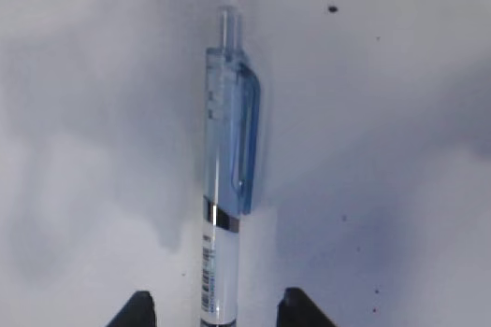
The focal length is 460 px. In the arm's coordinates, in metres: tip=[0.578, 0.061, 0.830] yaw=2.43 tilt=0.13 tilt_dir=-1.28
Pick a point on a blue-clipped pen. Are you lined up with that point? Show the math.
Blue-clipped pen: at (221, 234)
Going straight down, the gripper lands at: (219, 266)
Gap right in the picture ≈ 0.000 m
Gap up in the picture ≈ 0.011 m
Picture right, in the arm's axes = (cos(yaw), sin(yaw)) = (cos(2.43), sin(2.43)) = (-0.757, 0.653)
Picture up, in the arm's axes = (-sin(yaw), cos(yaw)) = (-0.653, -0.757)
Move = gap right × picture right + gap up × picture up = 0.000 × (-0.757, 0.653) + 0.011 × (-0.653, -0.757) = (-0.007, -0.008) m
Goal = tip + move = (0.578, 0.061) + (-0.007, -0.008) = (0.571, 0.053) m
Distance to move = √((-0.007)² + (-0.008)²) = 0.011 m
Lined up (within 0.02 m)? 0.011 < 0.02, so yes
